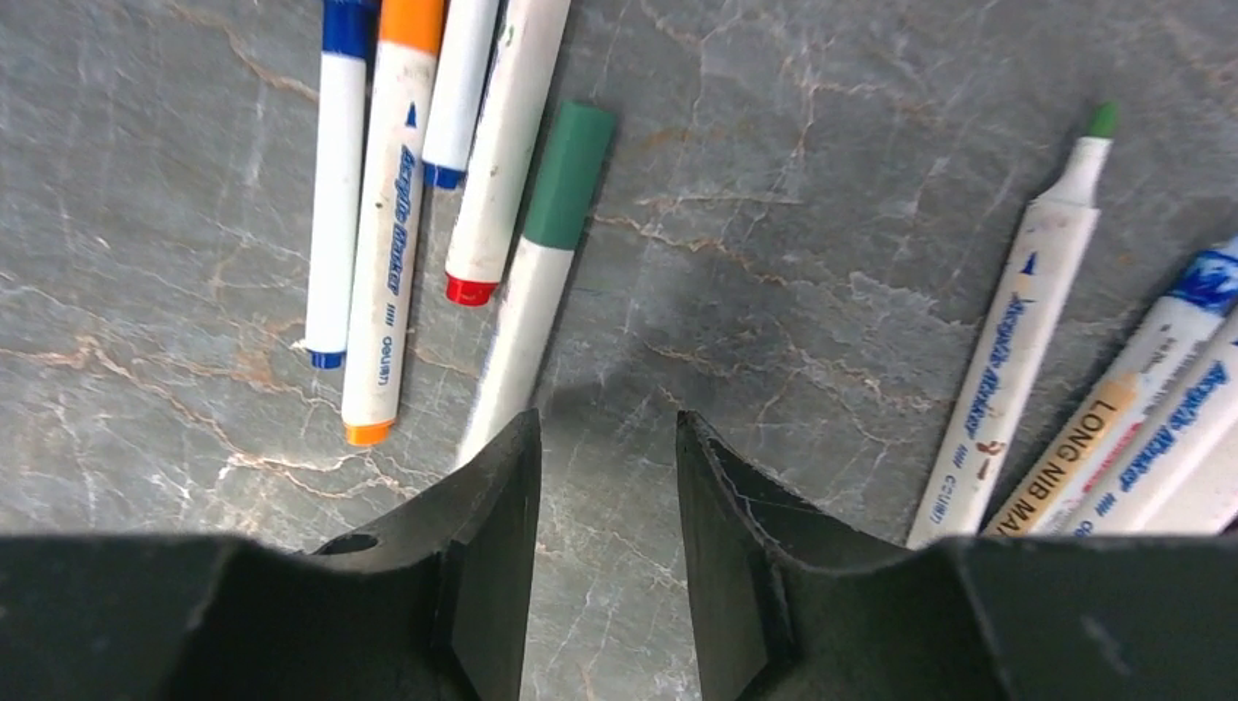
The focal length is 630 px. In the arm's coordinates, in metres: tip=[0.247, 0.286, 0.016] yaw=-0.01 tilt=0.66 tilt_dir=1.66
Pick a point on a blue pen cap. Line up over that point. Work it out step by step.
Blue pen cap: at (337, 40)
Spot straight below the gripper: (611, 412)
Error right in the image ≈ -0.057 m
Error up in the image ≈ 0.084 m
Image right, in the arm's axes = (cos(yaw), sin(yaw)) = (cos(-0.01), sin(-0.01)) = (1.000, -0.010)
Image up, in the arm's axes = (-sin(yaw), cos(yaw)) = (0.010, 1.000)
Move = error right × image right + error up × image up = -0.057 × (1.000, -0.010) + 0.084 × (0.010, 1.000) = (-0.056, 0.085) m
New position = tip + move = (0.247, 0.286) + (-0.056, 0.085) = (0.191, 0.371) m
Distance to move = √((-0.056)² + 0.085²) = 0.102 m
Lined up to begin with (within 0.02 m)? 0.102 ≥ 0.02, so no
